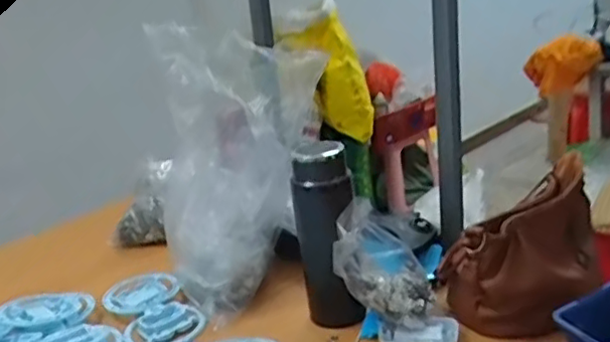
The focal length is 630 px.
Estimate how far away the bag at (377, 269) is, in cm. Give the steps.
Edge pixels: (353, 199), (422, 322)
Actual span ≈ 17.0 cm
Span in pixels = √((422 − 353)² + (322 − 199)²) = 141 px
Depth = focal length × actual span ÷ span in pixels = 630 × 17.0 ÷ 141 = 76.0 cm
